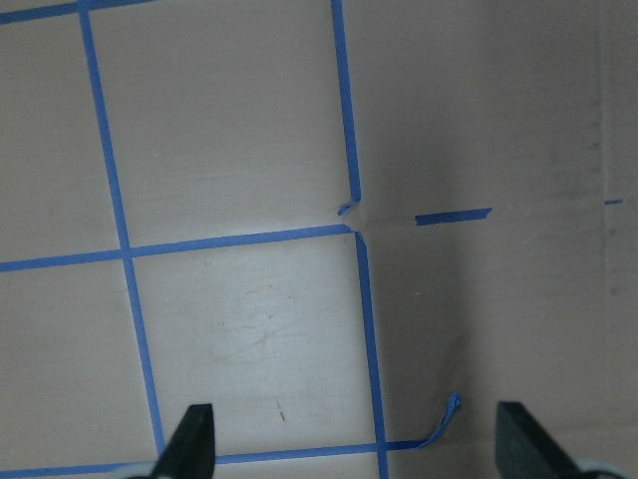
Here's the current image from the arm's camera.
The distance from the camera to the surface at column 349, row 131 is 453 millimeters.
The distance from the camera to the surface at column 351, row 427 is 503 millimeters.
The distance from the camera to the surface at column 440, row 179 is 457 millimeters.
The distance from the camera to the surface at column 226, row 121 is 457 millimeters.
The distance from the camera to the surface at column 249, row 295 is 485 millimeters.
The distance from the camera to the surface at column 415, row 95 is 445 millimeters.
